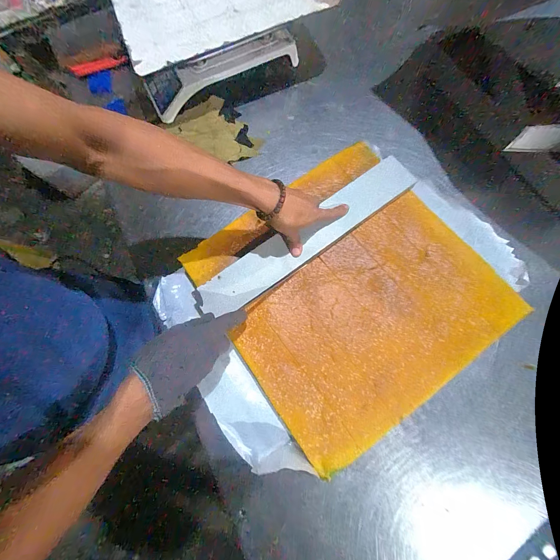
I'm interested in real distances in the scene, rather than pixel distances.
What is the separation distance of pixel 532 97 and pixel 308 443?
613 mm

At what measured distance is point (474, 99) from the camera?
1.489 feet

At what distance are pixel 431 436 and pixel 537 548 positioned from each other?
0.592 ft

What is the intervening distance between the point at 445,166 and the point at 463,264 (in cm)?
22.8

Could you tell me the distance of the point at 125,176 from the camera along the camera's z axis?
31.4 cm

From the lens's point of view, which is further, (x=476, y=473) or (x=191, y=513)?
(x=476, y=473)

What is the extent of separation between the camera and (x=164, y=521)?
0.328 metres

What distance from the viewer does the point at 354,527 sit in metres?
0.393

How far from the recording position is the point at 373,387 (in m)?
0.414

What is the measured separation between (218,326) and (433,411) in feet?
1.277

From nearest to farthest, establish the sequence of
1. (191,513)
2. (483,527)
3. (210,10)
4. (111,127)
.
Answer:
(111,127) → (191,513) → (483,527) → (210,10)

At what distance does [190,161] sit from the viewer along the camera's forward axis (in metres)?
0.317

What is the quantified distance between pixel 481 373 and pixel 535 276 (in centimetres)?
19.1

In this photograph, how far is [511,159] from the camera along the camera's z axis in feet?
1.564

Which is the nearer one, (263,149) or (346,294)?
(346,294)

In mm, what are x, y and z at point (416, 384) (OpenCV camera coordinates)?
(210, 162, 411)

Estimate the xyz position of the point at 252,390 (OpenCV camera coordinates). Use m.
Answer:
(-0.046, 0.188, 0.451)

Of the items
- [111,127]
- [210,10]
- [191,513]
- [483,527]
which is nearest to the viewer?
[111,127]

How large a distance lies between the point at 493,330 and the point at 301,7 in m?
0.670

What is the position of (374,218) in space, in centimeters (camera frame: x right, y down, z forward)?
(17.2, -11.1, 48.3)

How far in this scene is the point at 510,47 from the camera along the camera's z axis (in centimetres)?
38.1

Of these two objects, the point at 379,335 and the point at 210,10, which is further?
the point at 210,10

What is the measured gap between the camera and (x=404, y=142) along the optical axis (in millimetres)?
561
